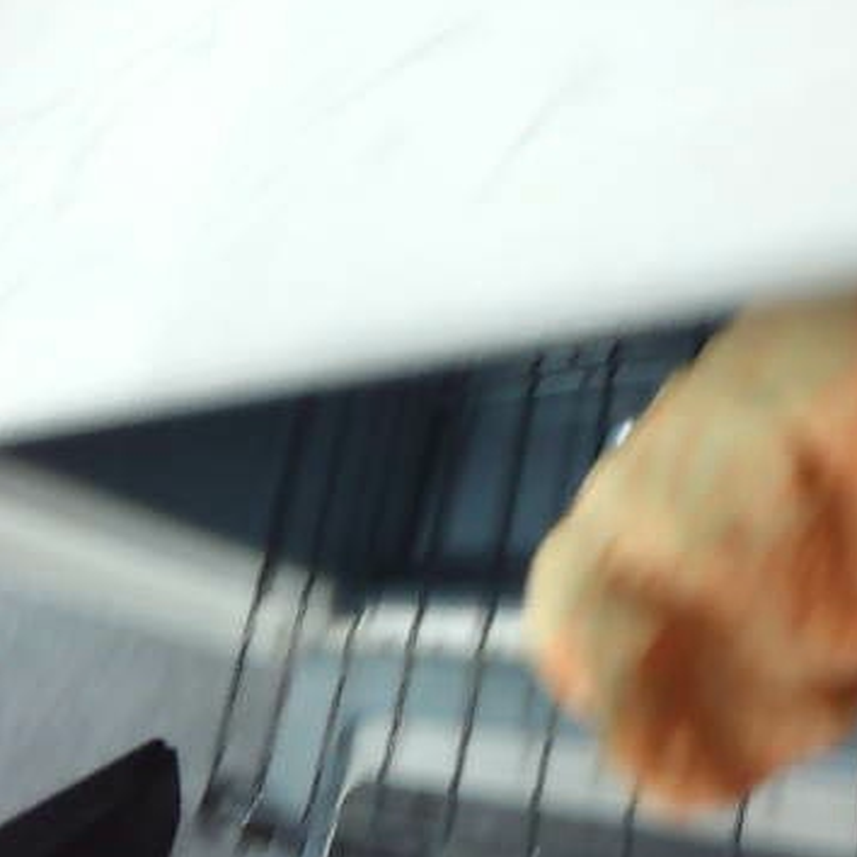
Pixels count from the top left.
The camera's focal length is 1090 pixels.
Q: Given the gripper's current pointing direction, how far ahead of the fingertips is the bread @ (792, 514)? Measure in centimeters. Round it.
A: 3 centimeters
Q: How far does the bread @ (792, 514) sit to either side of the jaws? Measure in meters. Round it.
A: right 0.03 meters
